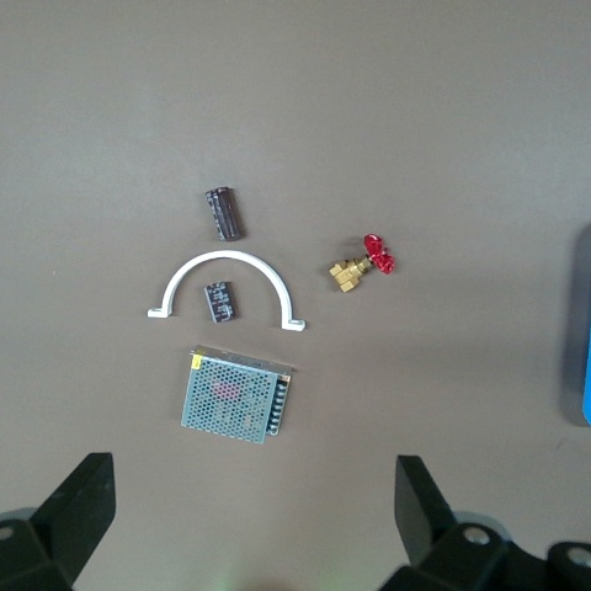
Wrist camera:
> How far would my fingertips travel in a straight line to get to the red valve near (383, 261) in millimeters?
Right now, the red valve near (383, 261) is 427 mm from the gripper tips.
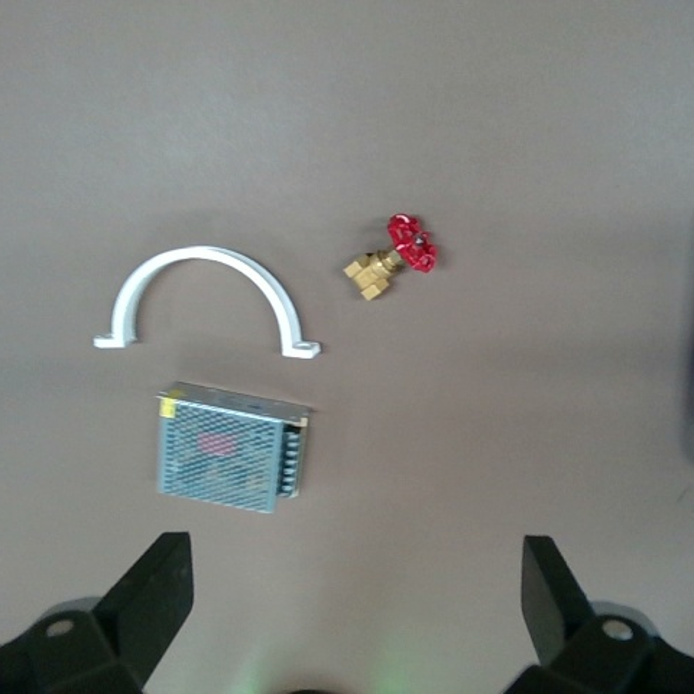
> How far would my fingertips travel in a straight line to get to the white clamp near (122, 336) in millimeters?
Right now, the white clamp near (122, 336) is 413 mm from the gripper tips.
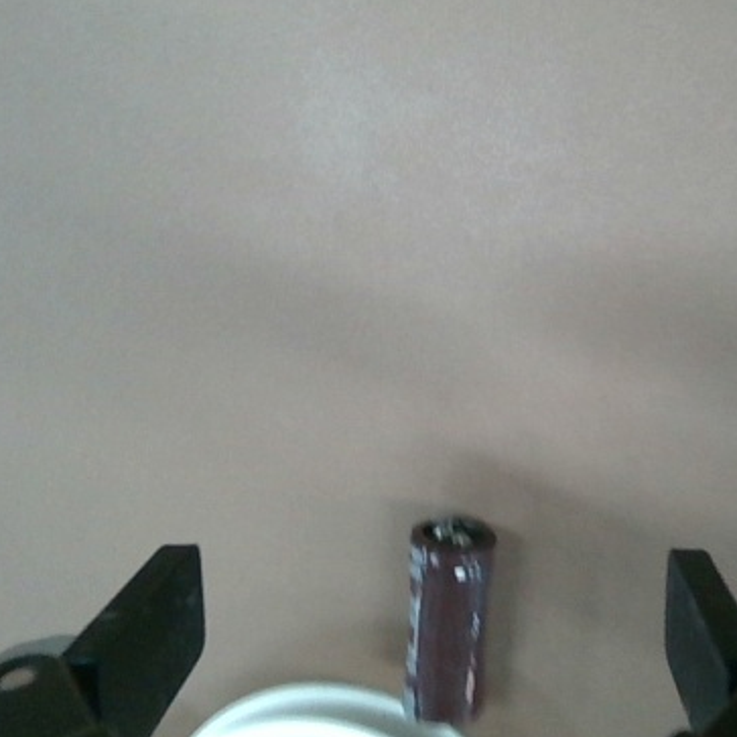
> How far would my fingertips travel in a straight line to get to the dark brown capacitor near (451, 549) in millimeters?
Right now, the dark brown capacitor near (451, 549) is 97 mm from the gripper tips.
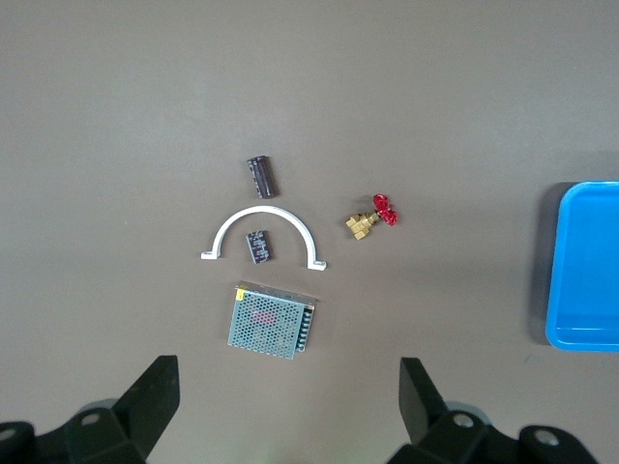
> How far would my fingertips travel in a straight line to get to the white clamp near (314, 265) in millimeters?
Right now, the white clamp near (314, 265) is 428 mm from the gripper tips.
